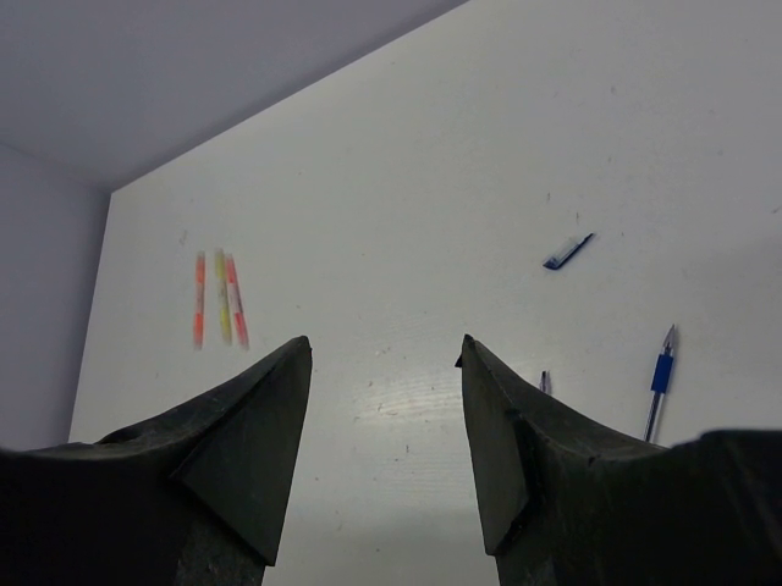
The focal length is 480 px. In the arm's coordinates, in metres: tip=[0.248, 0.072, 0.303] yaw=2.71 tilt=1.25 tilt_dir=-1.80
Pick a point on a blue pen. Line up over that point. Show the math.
Blue pen: at (664, 369)
Spot straight below the gripper: (589, 413)
Offset right in the image ~ 0.060 m
Offset up in the image ~ 0.030 m
Image right, in the arm's axes = (cos(yaw), sin(yaw)) = (cos(2.71), sin(2.71)) = (-0.908, 0.418)
Image up, in the arm's axes = (-sin(yaw), cos(yaw)) = (-0.418, -0.908)
Move = offset right * image right + offset up * image up = 0.060 * (-0.908, 0.418) + 0.030 * (-0.418, -0.908) = (-0.067, -0.002) m
Target = tip + move = (0.248, 0.072) + (-0.067, -0.002) = (0.181, 0.070) m
Length of the move = sqrt((-0.067)**2 + (-0.002)**2) = 0.067 m
Lined up already (within 0.02 m)? 0.067 >= 0.02, so no
